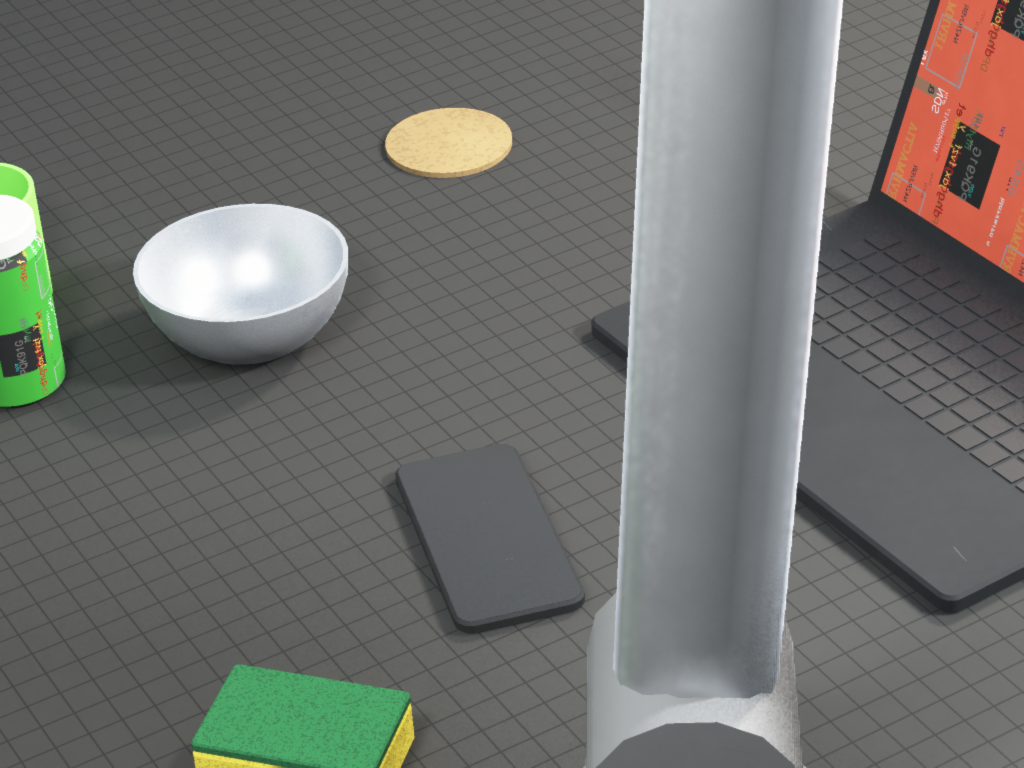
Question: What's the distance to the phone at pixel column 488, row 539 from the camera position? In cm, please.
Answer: 152

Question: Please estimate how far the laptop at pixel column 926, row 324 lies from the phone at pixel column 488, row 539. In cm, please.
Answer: 32

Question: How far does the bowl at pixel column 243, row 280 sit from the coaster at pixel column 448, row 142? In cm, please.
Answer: 22

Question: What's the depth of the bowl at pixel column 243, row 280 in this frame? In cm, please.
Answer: 174

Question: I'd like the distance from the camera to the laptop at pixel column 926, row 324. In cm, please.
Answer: 166

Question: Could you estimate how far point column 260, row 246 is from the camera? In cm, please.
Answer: 174

